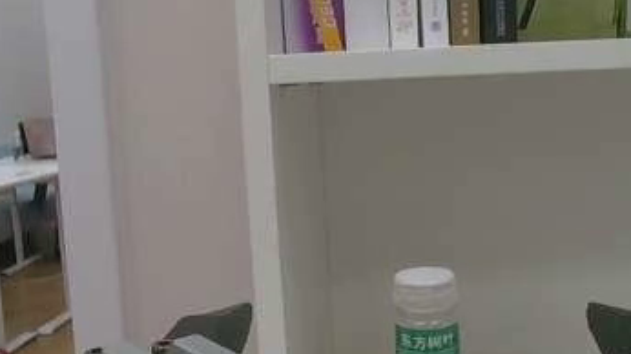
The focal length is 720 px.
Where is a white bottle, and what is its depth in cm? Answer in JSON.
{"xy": [425, 322], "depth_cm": 44.3}
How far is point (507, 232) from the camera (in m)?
0.688
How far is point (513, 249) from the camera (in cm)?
69.0
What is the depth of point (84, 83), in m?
0.688
